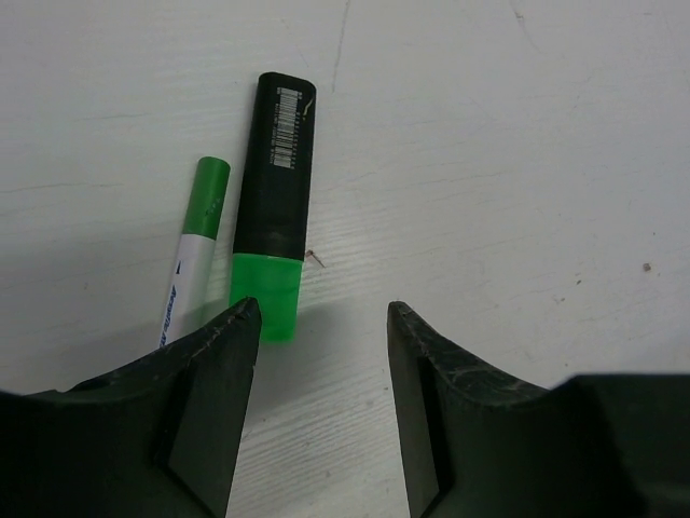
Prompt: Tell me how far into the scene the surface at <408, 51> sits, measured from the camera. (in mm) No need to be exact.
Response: 202

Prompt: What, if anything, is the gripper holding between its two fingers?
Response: Nothing

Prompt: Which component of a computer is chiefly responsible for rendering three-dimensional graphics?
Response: The graphics processing unit (GPU)

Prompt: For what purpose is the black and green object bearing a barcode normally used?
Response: Highlighting text

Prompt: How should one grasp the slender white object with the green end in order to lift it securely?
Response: Gently, across its white barrel

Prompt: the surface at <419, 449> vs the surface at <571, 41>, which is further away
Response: surface at <571, 41>

